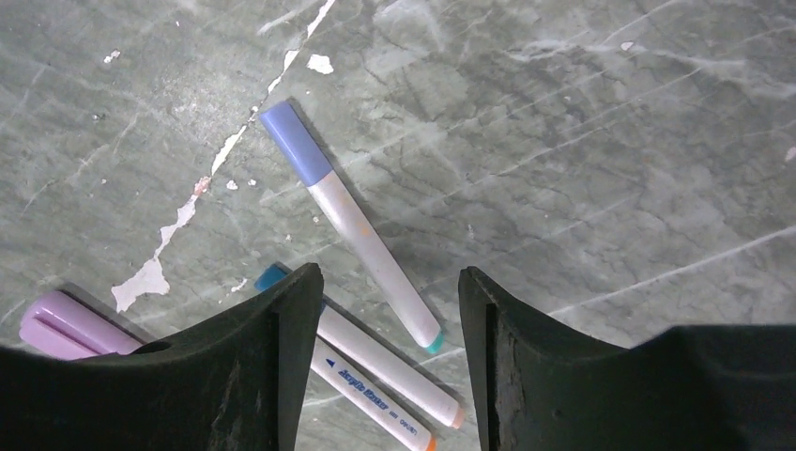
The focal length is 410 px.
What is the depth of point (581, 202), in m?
0.162
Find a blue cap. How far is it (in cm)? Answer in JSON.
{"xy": [283, 124], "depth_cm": 14.6}
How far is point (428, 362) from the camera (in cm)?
20.0
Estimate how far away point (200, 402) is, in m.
0.063
